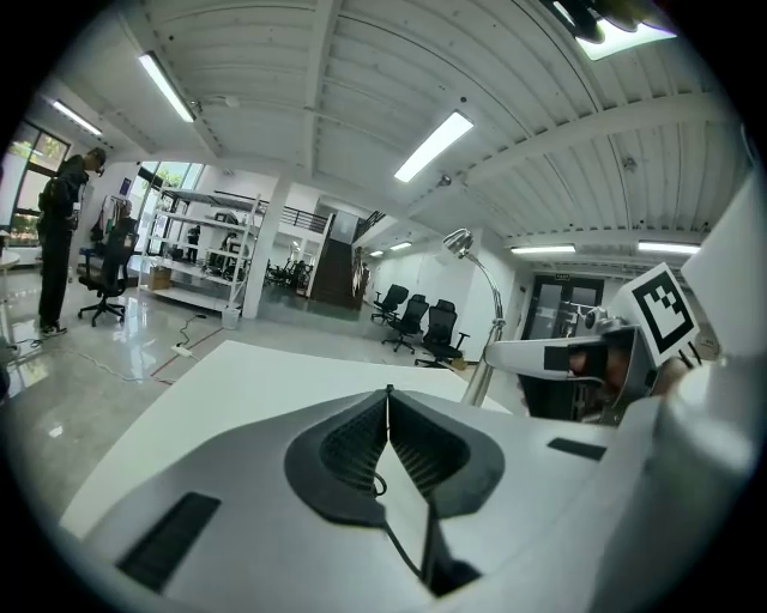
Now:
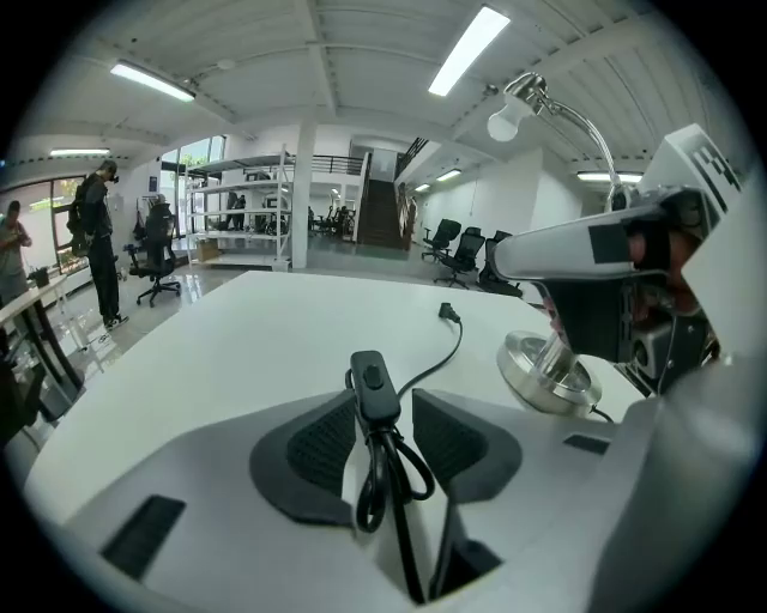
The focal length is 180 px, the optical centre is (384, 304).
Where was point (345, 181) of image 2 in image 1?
[307, 236]
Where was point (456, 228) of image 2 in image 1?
[404, 293]
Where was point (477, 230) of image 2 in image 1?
[422, 297]
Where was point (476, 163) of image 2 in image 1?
[425, 237]
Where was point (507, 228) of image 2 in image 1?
[448, 296]
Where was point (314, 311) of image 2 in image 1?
[295, 391]
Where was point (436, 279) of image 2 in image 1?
[384, 340]
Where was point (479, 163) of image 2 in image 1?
[428, 237]
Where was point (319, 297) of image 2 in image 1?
[295, 377]
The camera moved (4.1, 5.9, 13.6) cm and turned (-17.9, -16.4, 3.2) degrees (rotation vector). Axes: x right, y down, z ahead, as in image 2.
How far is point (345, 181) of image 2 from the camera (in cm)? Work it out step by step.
In image 1: (307, 236)
Lens distortion: too large to triangulate
Depth ≈ 583.1 cm
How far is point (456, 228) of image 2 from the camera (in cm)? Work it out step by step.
In image 1: (404, 293)
Lens distortion: small
Corrected for the turn = (404, 293) rotated by (17.9, 16.4, -3.2) degrees = (461, 227)
Parallax in x = 461 - 456 = 5 px, too small to triangulate
Depth ≈ 378.6 cm
